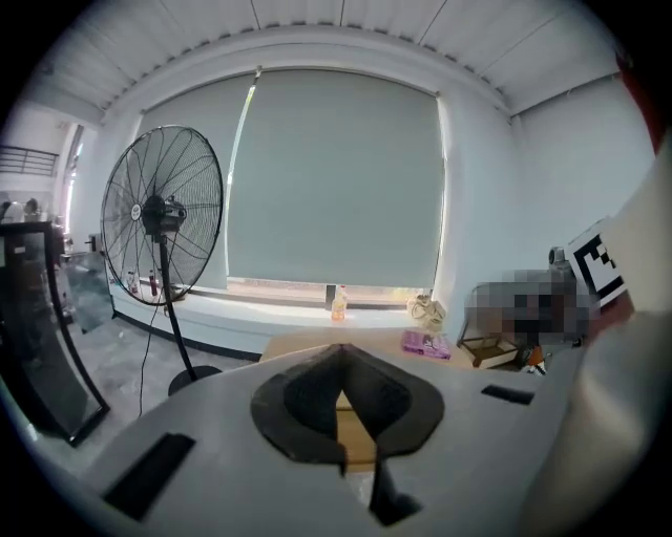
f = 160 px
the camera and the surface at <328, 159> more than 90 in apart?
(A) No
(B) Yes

A

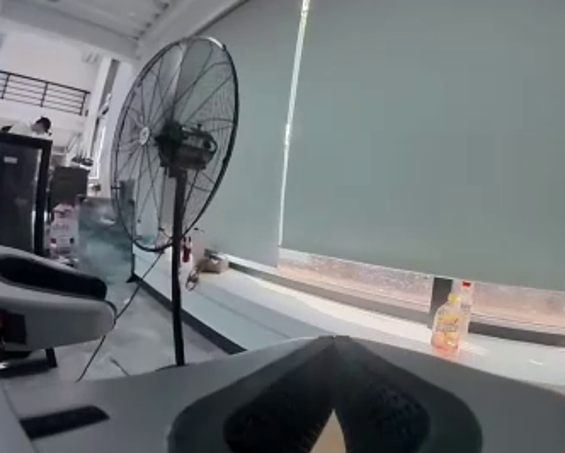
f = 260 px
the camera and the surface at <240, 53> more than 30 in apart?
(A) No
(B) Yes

B

